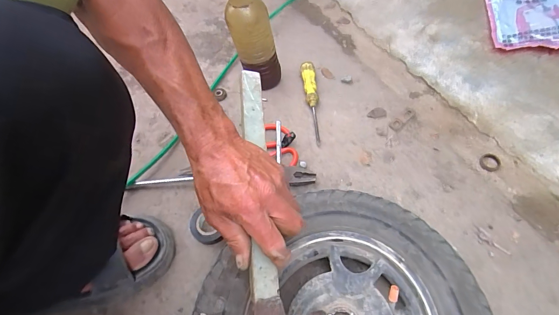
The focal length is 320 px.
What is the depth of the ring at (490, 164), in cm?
53.4
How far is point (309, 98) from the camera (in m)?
0.612
